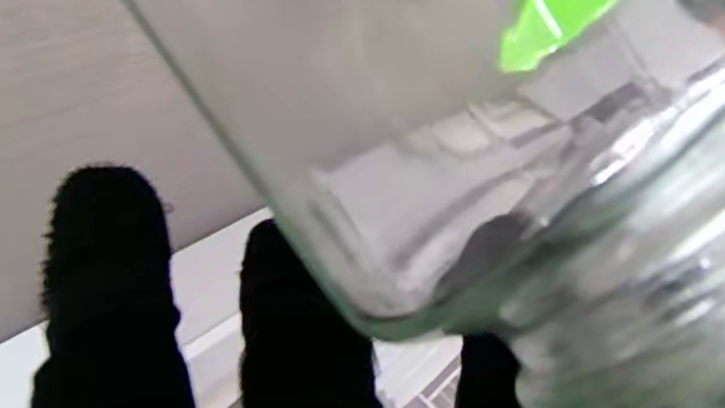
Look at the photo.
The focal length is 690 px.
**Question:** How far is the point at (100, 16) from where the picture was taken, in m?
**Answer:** Approximately 0.21 m

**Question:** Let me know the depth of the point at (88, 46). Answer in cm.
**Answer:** Approximately 22 cm

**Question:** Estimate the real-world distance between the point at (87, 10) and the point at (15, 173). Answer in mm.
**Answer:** Approximately 86 mm

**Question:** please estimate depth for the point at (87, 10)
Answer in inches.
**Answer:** Approximately 8 in

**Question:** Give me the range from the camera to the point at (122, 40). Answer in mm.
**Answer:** Approximately 223 mm

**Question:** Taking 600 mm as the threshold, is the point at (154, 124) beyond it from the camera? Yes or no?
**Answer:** No

